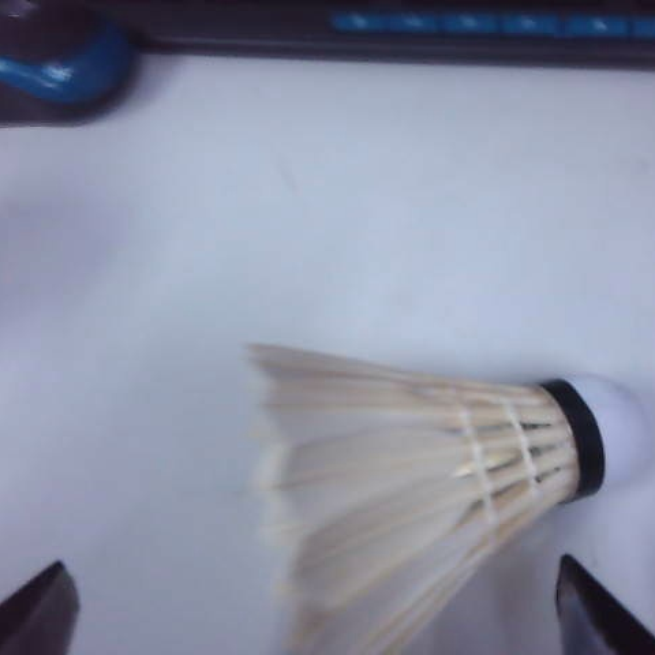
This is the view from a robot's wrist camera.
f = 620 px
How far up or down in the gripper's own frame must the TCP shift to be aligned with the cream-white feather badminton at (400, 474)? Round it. down by 3 cm
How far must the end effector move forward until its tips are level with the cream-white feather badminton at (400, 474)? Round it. 5 cm
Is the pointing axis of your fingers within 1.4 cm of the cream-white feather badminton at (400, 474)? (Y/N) N
